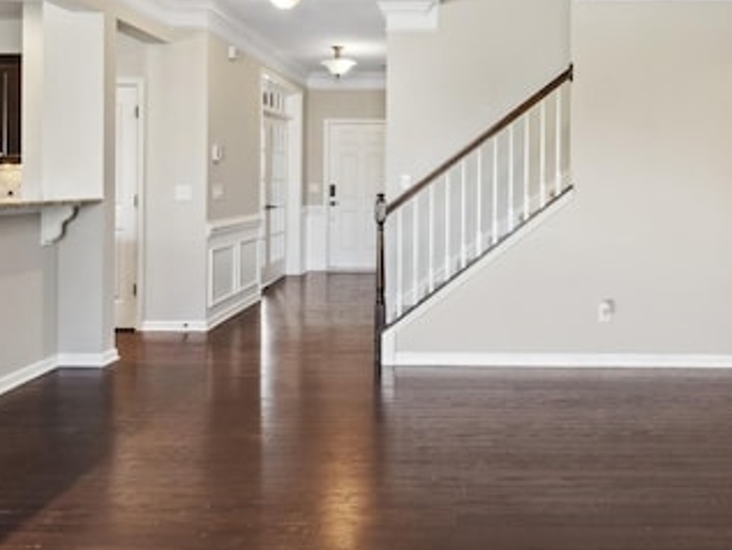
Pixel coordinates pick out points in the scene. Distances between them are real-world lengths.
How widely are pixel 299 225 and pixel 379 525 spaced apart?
22.3ft

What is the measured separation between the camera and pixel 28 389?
4.72 metres

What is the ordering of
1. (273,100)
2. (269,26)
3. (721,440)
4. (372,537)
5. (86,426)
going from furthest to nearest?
(273,100), (269,26), (86,426), (721,440), (372,537)

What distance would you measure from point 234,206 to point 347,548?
4530 millimetres

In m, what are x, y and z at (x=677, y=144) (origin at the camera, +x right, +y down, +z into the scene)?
(2.14, -0.89, 4.48)

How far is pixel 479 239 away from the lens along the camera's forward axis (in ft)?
17.3

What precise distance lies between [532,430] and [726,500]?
1053mm

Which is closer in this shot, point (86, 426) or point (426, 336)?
point (86, 426)

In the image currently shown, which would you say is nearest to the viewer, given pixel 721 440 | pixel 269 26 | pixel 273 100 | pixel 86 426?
pixel 721 440

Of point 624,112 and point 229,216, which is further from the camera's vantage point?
point 229,216

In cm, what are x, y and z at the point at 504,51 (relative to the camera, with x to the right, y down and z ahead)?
(111, -179, 531)

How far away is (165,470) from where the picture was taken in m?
3.42

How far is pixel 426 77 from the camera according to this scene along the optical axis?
5449 millimetres

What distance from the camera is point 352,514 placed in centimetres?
289

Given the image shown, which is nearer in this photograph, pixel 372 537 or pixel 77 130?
pixel 372 537

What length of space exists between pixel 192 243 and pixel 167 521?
3.42m

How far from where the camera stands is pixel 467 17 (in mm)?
5330

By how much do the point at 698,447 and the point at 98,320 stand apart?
389cm

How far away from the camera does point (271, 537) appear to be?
2.76 m

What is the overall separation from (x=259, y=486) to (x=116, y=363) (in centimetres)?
241

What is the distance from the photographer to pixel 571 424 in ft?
12.2

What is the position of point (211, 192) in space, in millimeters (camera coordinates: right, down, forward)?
(-1273, -724, 6120)

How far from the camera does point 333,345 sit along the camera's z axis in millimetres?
5617
